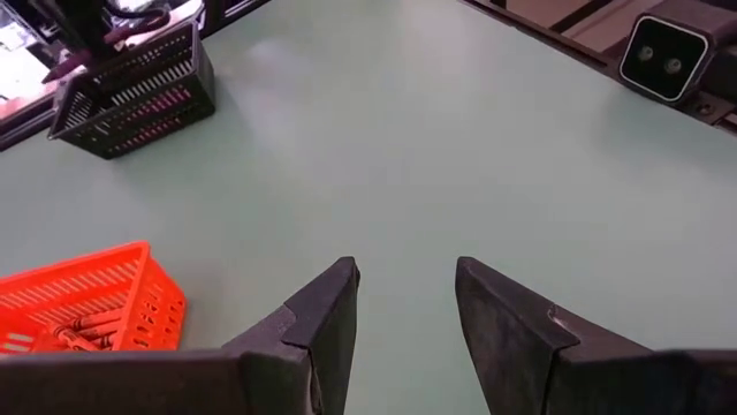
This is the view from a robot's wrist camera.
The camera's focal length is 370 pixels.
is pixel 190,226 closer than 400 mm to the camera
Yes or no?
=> yes
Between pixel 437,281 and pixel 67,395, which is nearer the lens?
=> Pretty sure it's pixel 67,395.
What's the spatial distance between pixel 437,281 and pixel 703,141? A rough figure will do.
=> My estimate is 182 mm.
